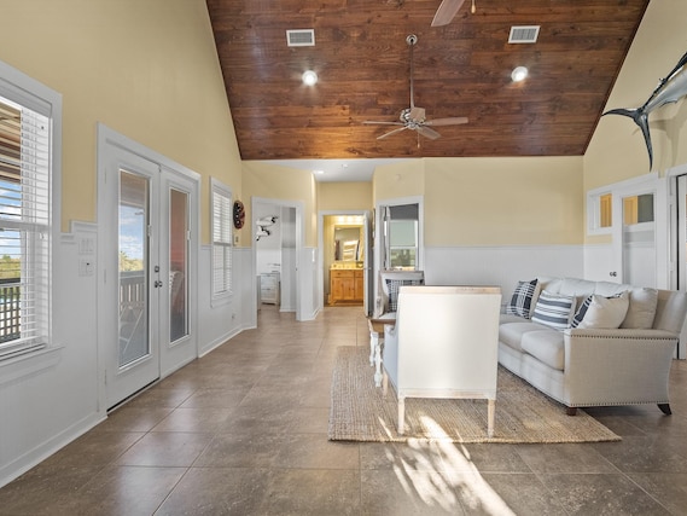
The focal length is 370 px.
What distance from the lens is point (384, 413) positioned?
8.99ft

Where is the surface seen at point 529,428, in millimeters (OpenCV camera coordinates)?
(1248, 1145, 2533)

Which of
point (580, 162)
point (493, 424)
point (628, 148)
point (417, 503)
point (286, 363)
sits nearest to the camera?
point (417, 503)

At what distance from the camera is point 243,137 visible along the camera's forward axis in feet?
19.1

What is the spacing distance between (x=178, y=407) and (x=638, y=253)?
220 inches

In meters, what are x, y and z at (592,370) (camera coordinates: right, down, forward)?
(1.79, 0.81, 2.73)

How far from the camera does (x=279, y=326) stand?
6.17 meters

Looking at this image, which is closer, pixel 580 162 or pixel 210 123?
pixel 210 123

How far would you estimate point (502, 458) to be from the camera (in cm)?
219

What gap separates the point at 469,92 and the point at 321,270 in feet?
14.1

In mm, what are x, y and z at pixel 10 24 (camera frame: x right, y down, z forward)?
(-1748, -1222, 1933)

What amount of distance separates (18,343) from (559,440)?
324 cm

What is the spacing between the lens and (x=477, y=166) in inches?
240

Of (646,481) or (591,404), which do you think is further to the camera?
(591,404)

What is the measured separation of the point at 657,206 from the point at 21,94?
19.6 feet

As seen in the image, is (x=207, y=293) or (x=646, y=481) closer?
(x=646, y=481)

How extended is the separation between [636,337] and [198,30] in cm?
519

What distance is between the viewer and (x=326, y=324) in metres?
6.38

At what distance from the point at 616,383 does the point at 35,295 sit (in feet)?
12.7

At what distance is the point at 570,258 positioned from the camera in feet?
19.8

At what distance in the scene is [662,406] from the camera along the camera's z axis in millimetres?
2820

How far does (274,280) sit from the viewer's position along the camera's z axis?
852 centimetres

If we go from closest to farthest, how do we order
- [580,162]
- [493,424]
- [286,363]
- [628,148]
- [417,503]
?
[417,503]
[493,424]
[286,363]
[628,148]
[580,162]
